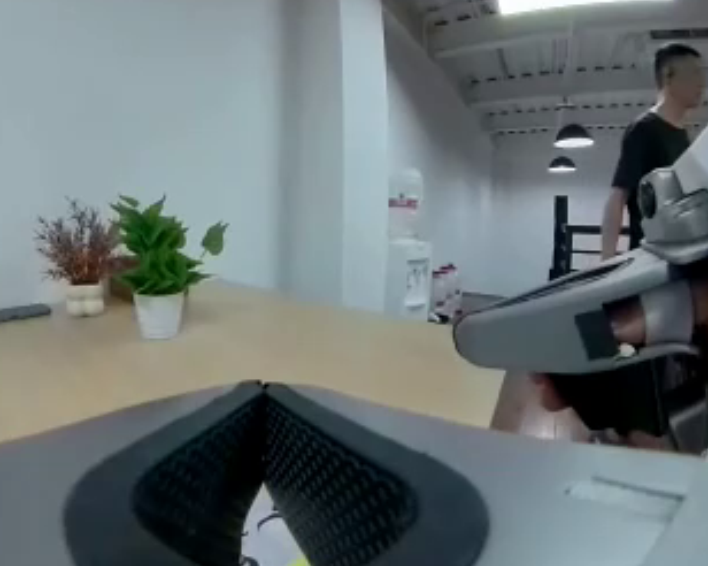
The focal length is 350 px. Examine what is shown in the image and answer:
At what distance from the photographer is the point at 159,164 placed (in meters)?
0.978

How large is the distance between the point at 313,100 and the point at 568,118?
548.9 centimetres

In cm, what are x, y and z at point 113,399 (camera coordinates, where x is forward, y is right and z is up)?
(40.6, -32.0, -17.8)

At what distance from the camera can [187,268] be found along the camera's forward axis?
66.0 centimetres

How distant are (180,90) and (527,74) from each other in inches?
217.19

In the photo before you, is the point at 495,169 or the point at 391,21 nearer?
the point at 391,21

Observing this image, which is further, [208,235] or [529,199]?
[529,199]

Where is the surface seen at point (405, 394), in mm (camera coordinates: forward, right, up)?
(546, 81, -170)

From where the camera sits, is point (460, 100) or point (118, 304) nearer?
point (118, 304)

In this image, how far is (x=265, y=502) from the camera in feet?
0.942

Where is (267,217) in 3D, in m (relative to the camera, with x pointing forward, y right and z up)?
(1.501, -0.381, 0.292)

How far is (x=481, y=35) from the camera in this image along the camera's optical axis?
313.5 cm

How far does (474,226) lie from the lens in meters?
5.399

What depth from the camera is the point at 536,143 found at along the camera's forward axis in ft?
17.964

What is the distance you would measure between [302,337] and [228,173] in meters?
0.840

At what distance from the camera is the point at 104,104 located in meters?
0.764

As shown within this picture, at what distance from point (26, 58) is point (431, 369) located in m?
1.236

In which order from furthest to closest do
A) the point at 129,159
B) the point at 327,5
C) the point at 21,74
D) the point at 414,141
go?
1. the point at 414,141
2. the point at 327,5
3. the point at 129,159
4. the point at 21,74

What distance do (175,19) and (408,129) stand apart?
2.378m

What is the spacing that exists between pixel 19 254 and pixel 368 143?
1.615 metres

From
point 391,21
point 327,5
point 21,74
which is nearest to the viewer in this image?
point 21,74

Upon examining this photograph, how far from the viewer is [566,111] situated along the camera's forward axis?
5140 mm

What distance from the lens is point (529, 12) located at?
2.904m
